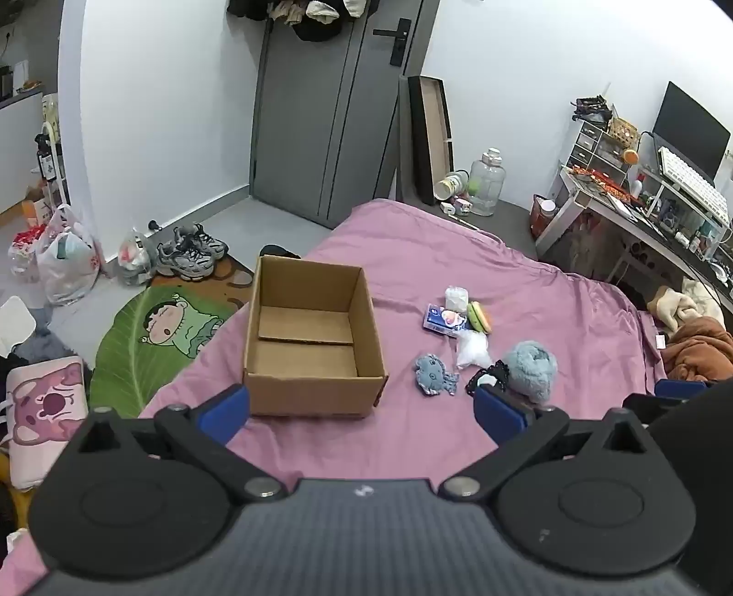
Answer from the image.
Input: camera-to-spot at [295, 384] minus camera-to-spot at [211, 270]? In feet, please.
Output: -2.8
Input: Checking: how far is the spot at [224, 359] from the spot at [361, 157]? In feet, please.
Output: 4.1
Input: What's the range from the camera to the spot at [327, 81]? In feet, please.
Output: 4.2
